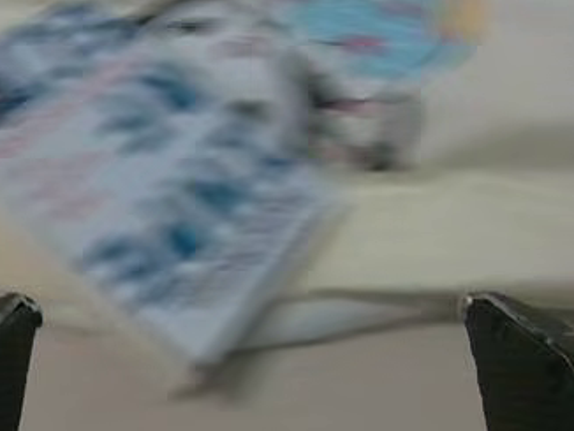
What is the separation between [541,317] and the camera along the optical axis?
106mm

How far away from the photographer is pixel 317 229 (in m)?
0.390

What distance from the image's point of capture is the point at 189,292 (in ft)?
1.102

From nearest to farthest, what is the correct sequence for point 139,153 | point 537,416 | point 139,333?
1. point 537,416
2. point 139,333
3. point 139,153

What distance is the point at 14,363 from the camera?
9.5 cm

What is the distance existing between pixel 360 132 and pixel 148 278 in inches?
5.62

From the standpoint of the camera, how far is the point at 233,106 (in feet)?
1.324

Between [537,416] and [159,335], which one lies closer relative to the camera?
[537,416]

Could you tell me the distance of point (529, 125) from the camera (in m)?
0.392

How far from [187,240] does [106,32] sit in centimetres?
13.8

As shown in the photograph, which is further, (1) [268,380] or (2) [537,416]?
(1) [268,380]

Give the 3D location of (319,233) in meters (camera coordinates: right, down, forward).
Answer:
(0.016, 0.010, 0.391)

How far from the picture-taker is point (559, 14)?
420 millimetres

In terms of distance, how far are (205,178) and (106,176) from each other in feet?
0.172

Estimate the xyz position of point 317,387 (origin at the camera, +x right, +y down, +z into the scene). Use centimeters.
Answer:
(1.6, 9.2, 38.3)

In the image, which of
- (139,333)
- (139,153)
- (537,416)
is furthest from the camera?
(139,153)

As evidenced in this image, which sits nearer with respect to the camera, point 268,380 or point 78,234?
point 78,234

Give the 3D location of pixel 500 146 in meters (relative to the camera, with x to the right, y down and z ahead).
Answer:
(0.111, -0.035, 0.395)

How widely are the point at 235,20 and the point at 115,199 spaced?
131mm

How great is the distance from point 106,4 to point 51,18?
0.115 feet

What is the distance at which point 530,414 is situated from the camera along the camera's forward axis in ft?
0.301

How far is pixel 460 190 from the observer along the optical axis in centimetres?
39.7

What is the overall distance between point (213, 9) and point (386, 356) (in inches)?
8.51
